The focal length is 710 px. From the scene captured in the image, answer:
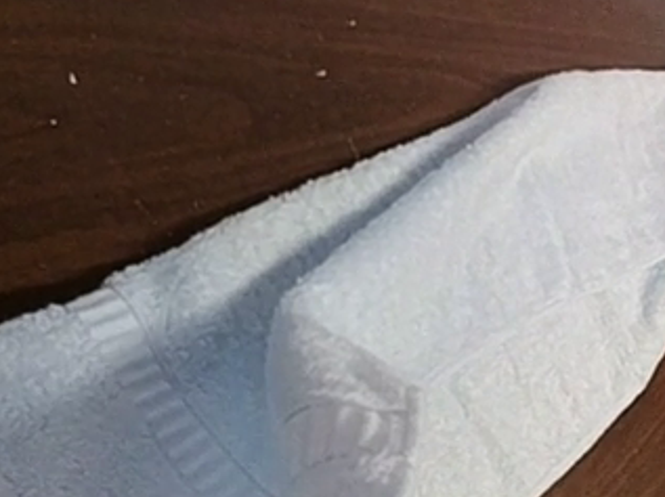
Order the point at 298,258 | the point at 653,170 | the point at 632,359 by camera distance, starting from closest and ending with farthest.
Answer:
the point at 298,258
the point at 632,359
the point at 653,170

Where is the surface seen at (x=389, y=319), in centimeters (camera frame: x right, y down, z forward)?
(2.2, 2.7, 26.9)

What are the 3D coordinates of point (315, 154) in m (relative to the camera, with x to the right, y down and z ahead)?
(-0.007, -0.041, 0.302)

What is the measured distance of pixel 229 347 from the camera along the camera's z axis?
227 millimetres

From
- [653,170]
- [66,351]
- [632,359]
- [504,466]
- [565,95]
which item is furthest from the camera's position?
[653,170]

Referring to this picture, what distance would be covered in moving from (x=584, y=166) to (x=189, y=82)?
0.829ft

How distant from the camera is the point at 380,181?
302mm

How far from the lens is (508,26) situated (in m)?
0.447

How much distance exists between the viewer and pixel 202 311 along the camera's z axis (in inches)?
8.88

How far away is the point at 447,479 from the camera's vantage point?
10.67 inches

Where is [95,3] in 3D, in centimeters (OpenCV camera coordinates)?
(-9.7, -10.0, 26.7)

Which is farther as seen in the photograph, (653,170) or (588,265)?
(653,170)

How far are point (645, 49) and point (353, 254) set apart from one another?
464 mm

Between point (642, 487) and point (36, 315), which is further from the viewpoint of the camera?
point (642, 487)

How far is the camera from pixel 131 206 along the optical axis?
0.243 metres

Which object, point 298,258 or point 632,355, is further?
point 632,355

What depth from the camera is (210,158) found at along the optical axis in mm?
270

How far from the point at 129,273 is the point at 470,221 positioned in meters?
0.168

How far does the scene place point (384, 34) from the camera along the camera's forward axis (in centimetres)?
36.6

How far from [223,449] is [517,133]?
9.26 inches

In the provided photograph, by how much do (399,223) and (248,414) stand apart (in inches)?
4.08

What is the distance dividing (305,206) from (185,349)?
8.1cm

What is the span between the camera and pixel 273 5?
32.6 centimetres
